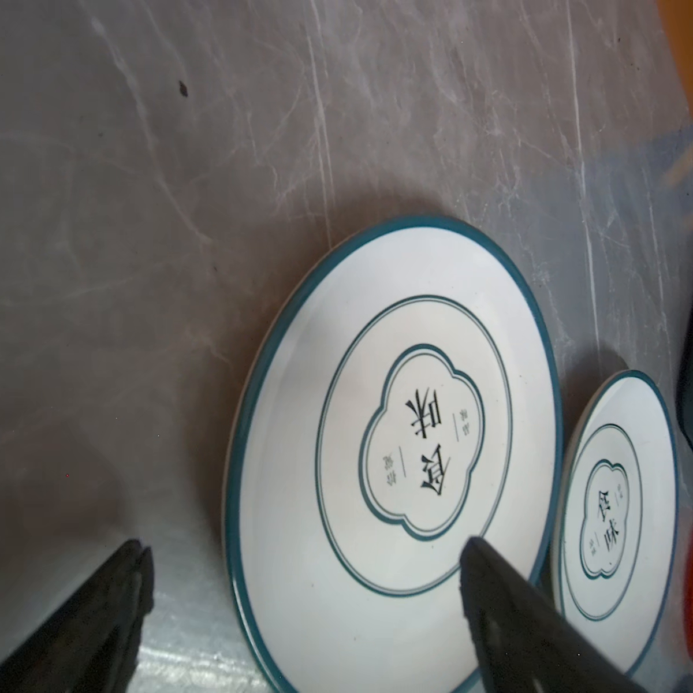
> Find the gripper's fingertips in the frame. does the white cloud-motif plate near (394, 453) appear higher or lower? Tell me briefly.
In the frame, the white cloud-motif plate near (394, 453) appears higher than the gripper's fingertips.
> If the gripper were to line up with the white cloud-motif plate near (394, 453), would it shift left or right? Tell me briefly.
Easy: right.
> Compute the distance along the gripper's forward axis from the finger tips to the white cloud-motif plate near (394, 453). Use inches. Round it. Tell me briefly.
2 inches or so.
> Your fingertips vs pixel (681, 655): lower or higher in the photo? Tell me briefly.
The fingertips are higher in the photo.
